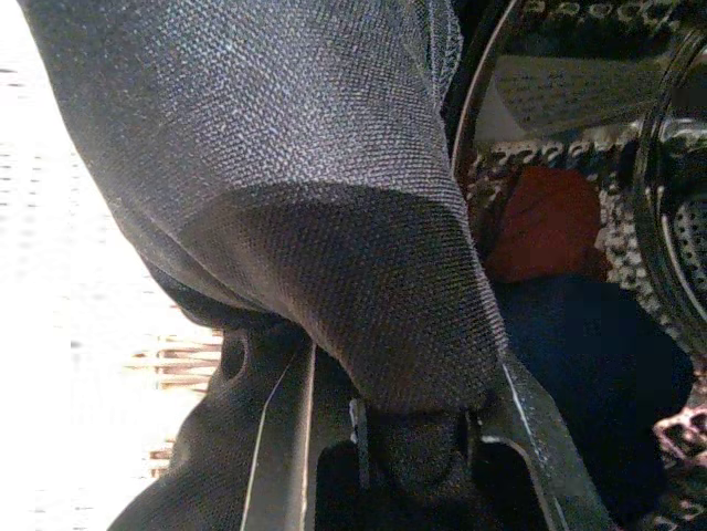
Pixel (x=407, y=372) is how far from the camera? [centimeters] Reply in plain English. Approximately 6.8 centimetres.
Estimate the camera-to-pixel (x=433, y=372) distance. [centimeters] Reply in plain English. Depth: 6.9 centimetres.
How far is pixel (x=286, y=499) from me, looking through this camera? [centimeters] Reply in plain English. Its depth is about 6.0 centimetres.
